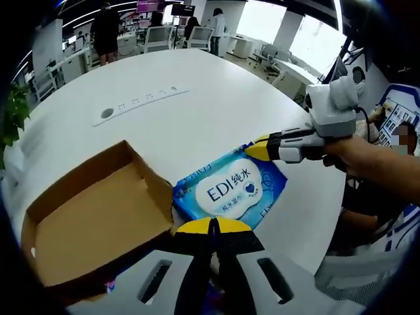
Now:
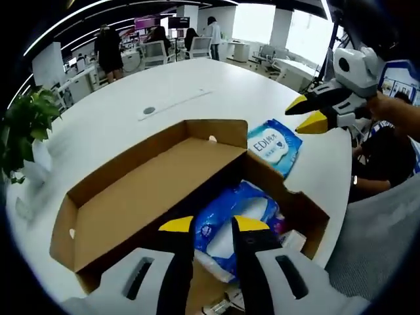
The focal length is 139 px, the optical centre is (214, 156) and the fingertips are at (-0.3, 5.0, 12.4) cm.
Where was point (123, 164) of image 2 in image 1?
[67, 187]
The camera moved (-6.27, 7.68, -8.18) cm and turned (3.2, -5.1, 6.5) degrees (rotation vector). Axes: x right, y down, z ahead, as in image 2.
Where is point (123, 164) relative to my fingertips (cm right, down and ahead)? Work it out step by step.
Match in image 1: (67, 187)
Lens distortion: too large to triangulate
Estimated depth ≈ 21.2 cm
Right of the camera ≈ -16.6 cm
Down from the camera ≈ 1.4 cm
From the fingertips = (right, down, depth) - fingertips = (-16.6, 1.4, 21.2) - (-0.3, 5.0, 12.4) = (-16.3, -3.6, 8.8) cm
Between the fingers? no
